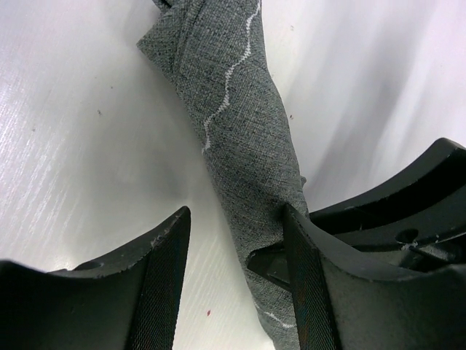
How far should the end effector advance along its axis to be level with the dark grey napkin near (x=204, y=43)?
Something like 1.5in.

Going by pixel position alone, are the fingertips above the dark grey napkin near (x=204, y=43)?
Nope.

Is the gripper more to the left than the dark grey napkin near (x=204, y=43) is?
nope

